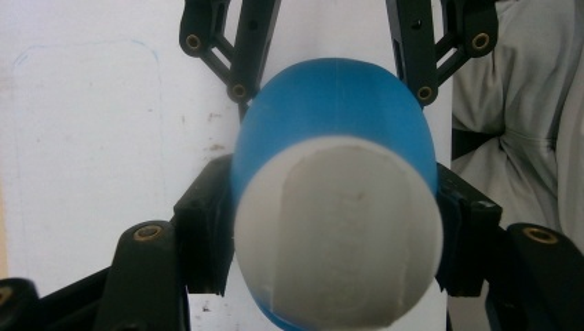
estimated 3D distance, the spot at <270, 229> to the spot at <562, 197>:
44.7 centimetres
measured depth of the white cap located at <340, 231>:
6.6 centimetres
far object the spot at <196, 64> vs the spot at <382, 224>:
the spot at <196, 64>
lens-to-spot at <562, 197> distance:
36.3 centimetres
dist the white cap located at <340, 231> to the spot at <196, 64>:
29.8 centimetres
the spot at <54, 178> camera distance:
33.9 centimetres
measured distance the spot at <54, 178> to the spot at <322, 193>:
39.1 centimetres
